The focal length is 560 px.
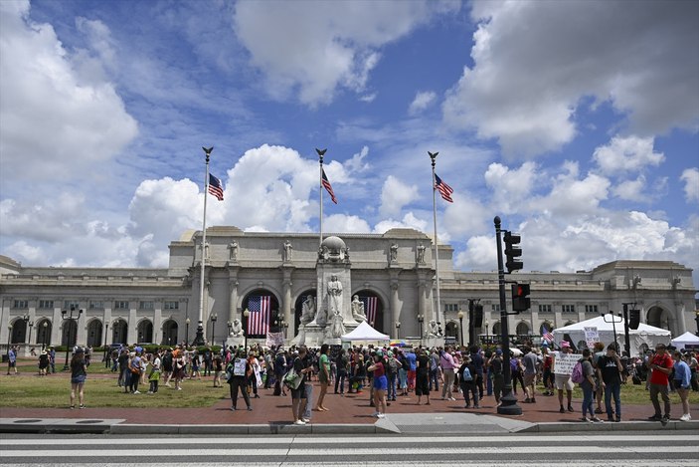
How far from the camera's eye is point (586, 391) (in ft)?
49.7

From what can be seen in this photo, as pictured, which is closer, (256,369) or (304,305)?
(256,369)

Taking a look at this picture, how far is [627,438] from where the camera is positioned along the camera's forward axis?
503 inches

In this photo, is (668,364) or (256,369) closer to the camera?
(668,364)

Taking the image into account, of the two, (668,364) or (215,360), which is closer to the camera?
(668,364)

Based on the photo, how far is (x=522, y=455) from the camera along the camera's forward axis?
421 inches

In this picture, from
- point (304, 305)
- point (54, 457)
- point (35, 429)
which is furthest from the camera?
point (304, 305)

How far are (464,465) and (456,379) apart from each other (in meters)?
17.6

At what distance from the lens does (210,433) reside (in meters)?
13.6

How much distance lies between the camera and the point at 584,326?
3744 centimetres

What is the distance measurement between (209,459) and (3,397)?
1475 centimetres

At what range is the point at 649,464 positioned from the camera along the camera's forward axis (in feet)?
32.2

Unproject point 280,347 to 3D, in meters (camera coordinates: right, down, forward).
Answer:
(-4.96, 8.19, 40.66)

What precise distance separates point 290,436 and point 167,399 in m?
9.37

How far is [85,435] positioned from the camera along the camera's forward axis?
13203 millimetres

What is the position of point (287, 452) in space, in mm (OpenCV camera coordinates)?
(-1216, 4315, 11102)

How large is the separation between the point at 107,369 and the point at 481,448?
125ft

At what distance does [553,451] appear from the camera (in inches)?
436

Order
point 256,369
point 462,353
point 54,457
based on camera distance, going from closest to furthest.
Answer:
1. point 54,457
2. point 256,369
3. point 462,353

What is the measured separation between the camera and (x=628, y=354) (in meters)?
33.1

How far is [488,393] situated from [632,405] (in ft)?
18.7

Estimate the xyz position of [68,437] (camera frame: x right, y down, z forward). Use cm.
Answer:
(-644, 467, 1288)

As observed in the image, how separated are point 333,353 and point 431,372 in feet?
48.3
